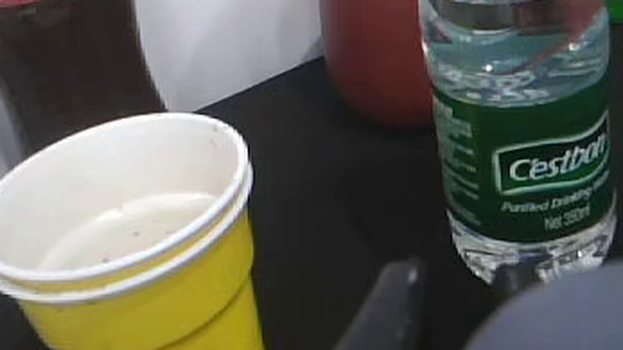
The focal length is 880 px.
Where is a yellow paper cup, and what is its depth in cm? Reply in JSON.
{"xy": [153, 327], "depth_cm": 21.9}
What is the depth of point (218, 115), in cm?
42.5
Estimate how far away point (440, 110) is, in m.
0.273
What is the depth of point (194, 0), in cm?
41.6
